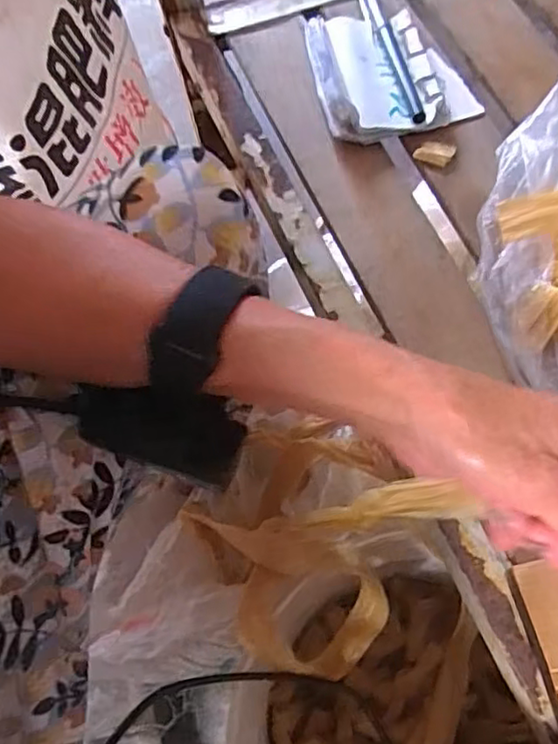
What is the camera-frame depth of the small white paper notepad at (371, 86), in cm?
43.5
